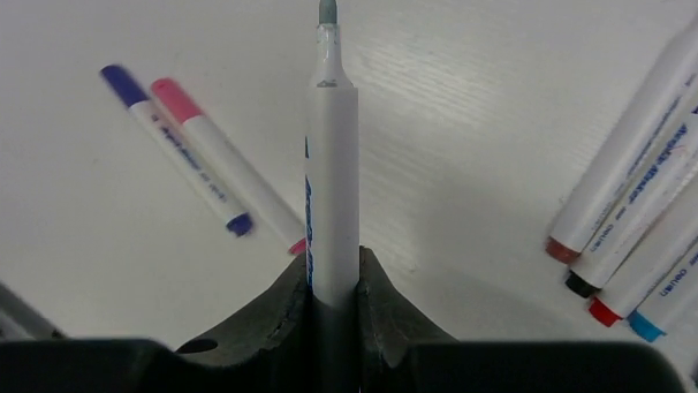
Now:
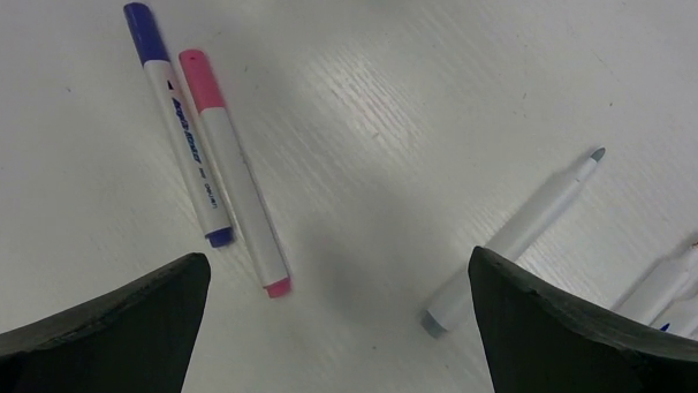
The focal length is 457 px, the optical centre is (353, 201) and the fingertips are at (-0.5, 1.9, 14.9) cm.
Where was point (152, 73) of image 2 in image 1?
[137, 114]
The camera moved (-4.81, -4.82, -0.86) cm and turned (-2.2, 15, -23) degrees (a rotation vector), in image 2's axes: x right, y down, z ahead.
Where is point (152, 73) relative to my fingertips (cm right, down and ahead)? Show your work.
In image 1: (137, 114)
Lens distortion: small
With the camera's turn undone = (137, 114) rotated by (2.2, -15, 23) degrees = (35, -39)
Parallax in x = 35 - 152 = -117 px
Pixels from centre = 35 - 353 = -318 px
Depth = (focal length * move right - pixels from centre * move ahead) / parallax = (457 * (-4.81) - (-318) * (-0.86)) / (-117) = (-2198.17 - 273.48) / (-117) = -2471.65 / (-117) = 21.1 cm
Right of the camera = (x - centre x) * depth / focal length = (152 - 353) * 21.1 / 457 = -9.3 cm
Down from the camera = (y - centre y) * depth / focal length = (73 - 201) * 21.1 / 457 = -5.9 cm
From the fingertips = (right, down, depth) - fingertips = (-9.3, -5.9, 21.1) - (-0.5, 1.9, 14.9) = (-8.8, -7.8, 6.2) cm
Would closing now pinch that exact spot? no
